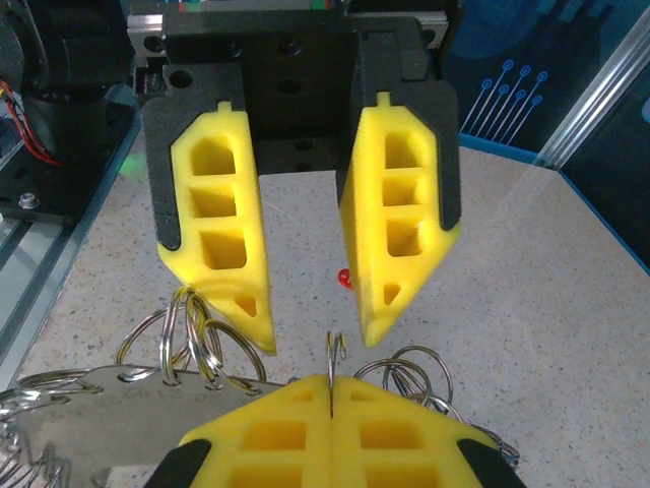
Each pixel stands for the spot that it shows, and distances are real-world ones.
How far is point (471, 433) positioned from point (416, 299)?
1.074 ft

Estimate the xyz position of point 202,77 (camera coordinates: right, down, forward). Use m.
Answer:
(-0.033, -0.045, 0.104)

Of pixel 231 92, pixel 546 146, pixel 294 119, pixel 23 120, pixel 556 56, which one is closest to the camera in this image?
pixel 231 92

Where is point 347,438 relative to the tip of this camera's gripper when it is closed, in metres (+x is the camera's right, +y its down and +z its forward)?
(0.002, -0.004, -0.029)

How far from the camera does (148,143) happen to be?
9.8cm

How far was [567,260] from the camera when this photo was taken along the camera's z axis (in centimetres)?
52.7

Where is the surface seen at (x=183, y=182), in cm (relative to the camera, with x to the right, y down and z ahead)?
(-3.5, -1.6, 9.8)

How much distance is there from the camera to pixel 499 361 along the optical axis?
0.360 meters

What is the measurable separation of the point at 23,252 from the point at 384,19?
0.310 meters

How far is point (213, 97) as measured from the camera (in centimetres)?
10.3

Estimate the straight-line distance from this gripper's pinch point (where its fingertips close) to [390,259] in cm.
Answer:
3.7

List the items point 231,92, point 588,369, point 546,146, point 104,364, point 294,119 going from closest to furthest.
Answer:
point 231,92 → point 294,119 → point 104,364 → point 588,369 → point 546,146

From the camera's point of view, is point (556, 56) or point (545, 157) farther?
point (545, 157)

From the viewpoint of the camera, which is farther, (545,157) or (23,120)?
(545,157)

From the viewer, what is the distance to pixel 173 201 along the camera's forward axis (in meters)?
0.098

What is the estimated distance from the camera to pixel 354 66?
115mm

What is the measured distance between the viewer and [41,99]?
1.018 feet

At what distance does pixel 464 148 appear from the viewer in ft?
2.276

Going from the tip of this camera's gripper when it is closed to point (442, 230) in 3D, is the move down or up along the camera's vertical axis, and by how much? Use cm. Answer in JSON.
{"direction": "up", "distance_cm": 3.9}

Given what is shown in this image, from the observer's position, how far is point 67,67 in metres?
0.288

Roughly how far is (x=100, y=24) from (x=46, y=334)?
22.6 cm

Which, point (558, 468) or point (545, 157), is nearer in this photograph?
point (558, 468)

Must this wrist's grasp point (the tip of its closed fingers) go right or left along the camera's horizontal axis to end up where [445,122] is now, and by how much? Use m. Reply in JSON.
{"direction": "right", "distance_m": 0.031}

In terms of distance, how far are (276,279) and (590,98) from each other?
71.2cm

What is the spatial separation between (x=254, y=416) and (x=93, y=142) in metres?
0.370

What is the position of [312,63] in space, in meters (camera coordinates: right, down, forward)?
(-0.004, -0.053, 0.114)

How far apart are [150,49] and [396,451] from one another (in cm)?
12.0
